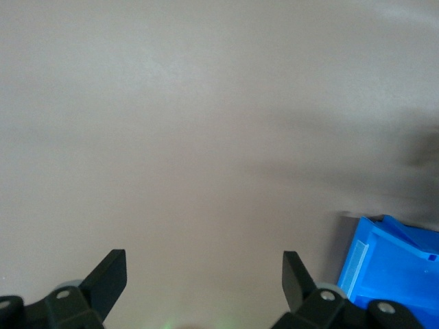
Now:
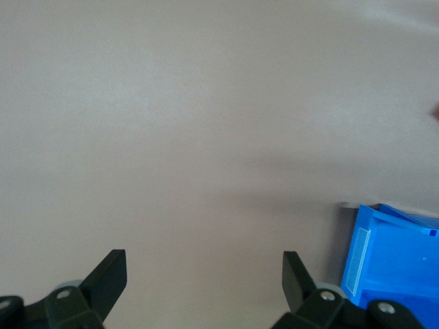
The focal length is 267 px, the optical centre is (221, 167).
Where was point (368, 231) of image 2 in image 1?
[366, 245]
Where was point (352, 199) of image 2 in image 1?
[354, 208]
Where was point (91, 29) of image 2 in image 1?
[90, 26]
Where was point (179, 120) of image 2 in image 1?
[179, 121]
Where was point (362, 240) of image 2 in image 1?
[359, 252]
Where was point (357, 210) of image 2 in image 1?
[357, 220]
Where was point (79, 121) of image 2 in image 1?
[82, 120]
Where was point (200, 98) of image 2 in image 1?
[200, 100]
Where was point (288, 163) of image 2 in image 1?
[289, 169]
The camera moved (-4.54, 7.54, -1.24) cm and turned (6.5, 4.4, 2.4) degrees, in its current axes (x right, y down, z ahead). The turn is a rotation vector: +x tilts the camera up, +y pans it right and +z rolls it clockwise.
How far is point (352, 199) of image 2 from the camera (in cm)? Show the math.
Match in image 1: (354, 208)
Lens distortion: small
With the camera's turn undone = (354, 208) rotated by (-6.5, -4.4, -2.4) degrees = (334, 233)
Parallax in y = 233 − 199 = 34 px
Pixels from centre = 233 − 167 = 66 px
Depth = (focal length × move down − pixels from centre × move ahead) ÷ parallax = (267 × 7.54 − 66 × (-1.24)) ÷ 34 = (2013.18 − (-81.84)) ÷ 34 = 2095.02 ÷ 34 = 61.6 cm
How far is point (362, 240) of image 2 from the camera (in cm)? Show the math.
Match in image 1: (359, 252)
Lens distortion: small
With the camera's turn undone = (359, 252) rotated by (-6.5, -4.4, -2.4) degrees = (343, 277)
Parallax in y = 277 − 240 = 37 px
Pixels from centre = 277 − 167 = 110 px
Depth = (focal length × move down − pixels from centre × move ahead) ÷ parallax = (267 × 7.54 − 110 × (-1.24)) ÷ 37 = (2013.18 − (-136.4)) ÷ 37 = 2149.58 ÷ 37 = 58.1 cm
